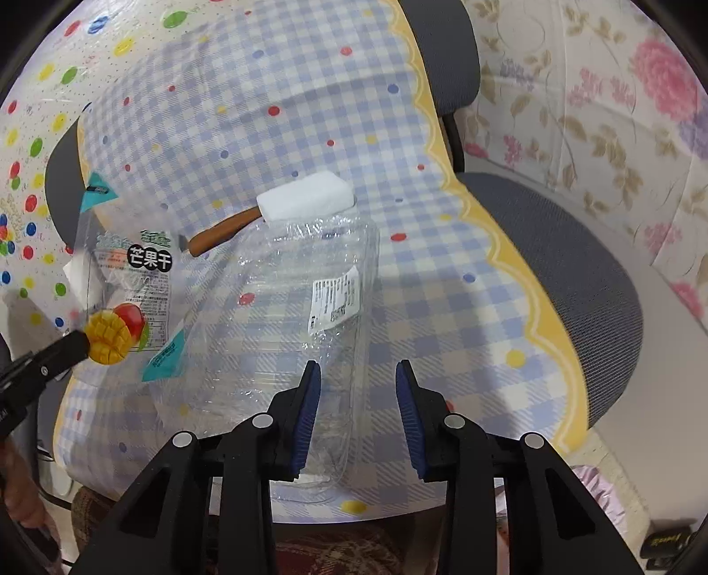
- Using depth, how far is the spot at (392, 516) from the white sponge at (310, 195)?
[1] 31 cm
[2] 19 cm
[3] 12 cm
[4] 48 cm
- [1] 31 cm
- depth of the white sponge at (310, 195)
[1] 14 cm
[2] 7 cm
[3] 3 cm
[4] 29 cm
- [4] 29 cm
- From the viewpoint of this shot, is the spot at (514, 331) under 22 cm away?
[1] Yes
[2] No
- [1] Yes
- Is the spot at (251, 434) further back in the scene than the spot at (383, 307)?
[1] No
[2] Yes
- [1] No
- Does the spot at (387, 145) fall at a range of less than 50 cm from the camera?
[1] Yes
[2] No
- [1] Yes
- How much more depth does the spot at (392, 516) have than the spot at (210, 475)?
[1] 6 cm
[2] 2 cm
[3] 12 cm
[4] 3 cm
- [1] 6 cm
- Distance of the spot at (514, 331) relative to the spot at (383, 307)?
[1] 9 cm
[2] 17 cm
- [1] 9 cm
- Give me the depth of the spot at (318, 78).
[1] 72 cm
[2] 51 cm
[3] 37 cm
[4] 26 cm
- [4] 26 cm
